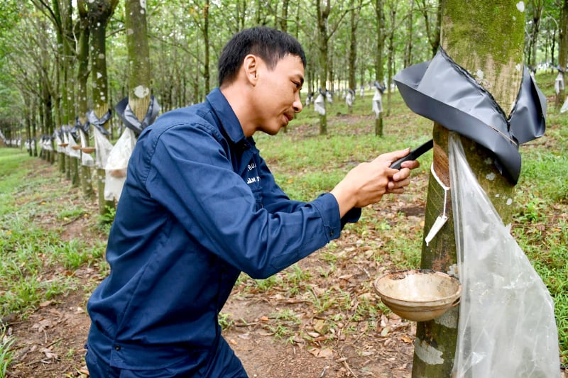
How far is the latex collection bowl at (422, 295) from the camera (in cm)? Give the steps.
Edge pixels: (375, 292), (460, 284)
True size ≈ 32.6 cm
Apparent size = √((460 - 375)² + (292 - 284)²) = 85 px
Focal length ≈ 430 px
Distance from the camera = focal length · true size / apparent size = 430 · 32.6 / 85 = 164.9 cm
